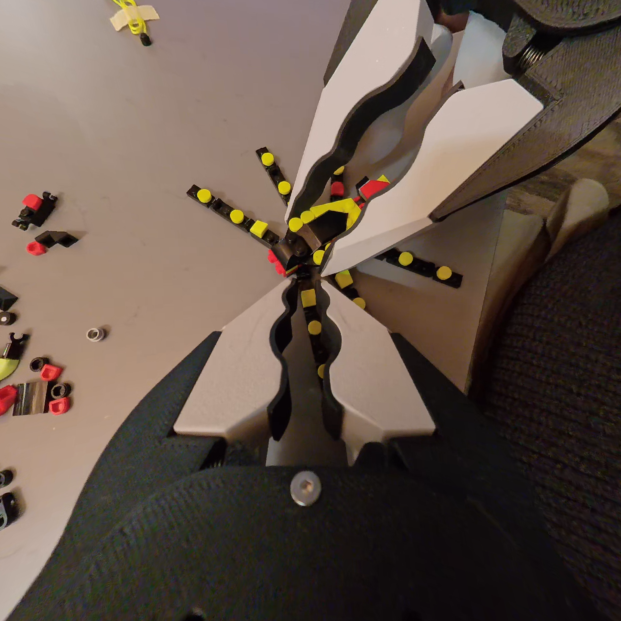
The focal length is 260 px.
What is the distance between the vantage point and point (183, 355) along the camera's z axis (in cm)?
14.7

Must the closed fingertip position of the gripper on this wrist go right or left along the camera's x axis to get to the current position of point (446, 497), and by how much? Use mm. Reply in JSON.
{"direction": "right", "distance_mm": 26}

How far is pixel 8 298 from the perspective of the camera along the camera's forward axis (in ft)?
0.479

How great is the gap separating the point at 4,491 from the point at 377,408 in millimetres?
188

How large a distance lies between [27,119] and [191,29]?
137mm

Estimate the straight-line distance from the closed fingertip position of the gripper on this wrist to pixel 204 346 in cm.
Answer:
7.8

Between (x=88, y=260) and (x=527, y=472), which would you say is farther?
(x=88, y=260)

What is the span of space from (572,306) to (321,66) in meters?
0.235

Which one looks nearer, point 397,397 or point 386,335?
point 397,397

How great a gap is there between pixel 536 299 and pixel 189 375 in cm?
18.0

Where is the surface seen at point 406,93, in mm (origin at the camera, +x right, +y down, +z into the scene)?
(39, -88, 105)

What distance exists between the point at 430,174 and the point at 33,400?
213 millimetres

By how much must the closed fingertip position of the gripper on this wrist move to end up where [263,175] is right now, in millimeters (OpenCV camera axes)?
(-32, -77, 23)

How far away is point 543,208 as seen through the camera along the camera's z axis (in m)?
0.995

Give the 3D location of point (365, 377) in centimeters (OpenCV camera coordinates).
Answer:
(1.7, 2.0, 7.9)

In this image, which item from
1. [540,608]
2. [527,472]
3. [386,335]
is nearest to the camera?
[540,608]

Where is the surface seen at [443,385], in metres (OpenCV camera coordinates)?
(0.039, 0.022, 0.076)

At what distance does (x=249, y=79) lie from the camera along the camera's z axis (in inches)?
7.65

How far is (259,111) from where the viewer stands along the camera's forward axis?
0.616ft

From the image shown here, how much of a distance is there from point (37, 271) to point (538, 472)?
28.2 cm

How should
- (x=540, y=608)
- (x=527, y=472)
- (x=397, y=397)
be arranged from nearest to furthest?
(x=540, y=608), (x=397, y=397), (x=527, y=472)

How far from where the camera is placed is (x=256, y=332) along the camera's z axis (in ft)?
0.316

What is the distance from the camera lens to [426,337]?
0.506 ft

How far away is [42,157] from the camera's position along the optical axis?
0.172m

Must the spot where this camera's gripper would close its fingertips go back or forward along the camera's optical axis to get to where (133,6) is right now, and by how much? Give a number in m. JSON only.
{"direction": "forward", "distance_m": 0.049}

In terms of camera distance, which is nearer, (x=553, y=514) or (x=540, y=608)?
(x=540, y=608)

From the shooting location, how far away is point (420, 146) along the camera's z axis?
96 millimetres
